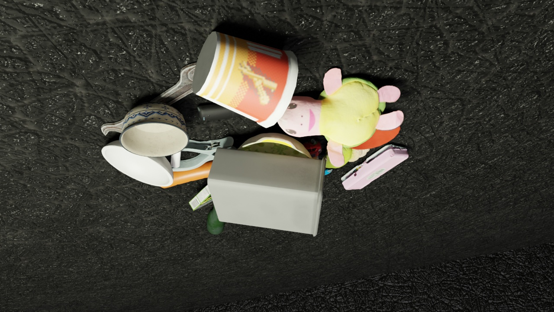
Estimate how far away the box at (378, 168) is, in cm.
105.9
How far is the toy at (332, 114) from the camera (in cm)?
74.8
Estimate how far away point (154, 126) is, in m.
0.67
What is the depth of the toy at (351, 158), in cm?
95.3
